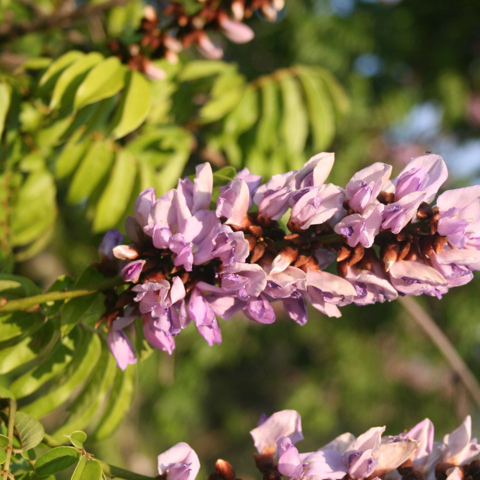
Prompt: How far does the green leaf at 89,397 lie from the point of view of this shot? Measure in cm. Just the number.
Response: 26.2

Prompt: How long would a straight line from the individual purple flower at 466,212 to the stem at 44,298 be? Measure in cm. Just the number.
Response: 13.2

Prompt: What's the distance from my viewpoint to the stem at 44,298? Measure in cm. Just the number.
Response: 21.0

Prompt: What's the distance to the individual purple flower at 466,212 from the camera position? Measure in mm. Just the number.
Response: 205

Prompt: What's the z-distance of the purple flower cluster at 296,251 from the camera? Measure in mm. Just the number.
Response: 201

